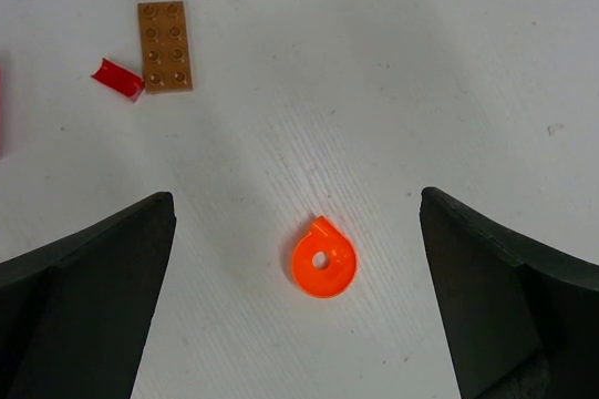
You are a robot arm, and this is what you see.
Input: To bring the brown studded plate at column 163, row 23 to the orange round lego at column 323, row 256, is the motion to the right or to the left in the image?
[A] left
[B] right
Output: B
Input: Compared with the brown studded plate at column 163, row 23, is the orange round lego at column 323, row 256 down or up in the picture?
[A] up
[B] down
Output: B
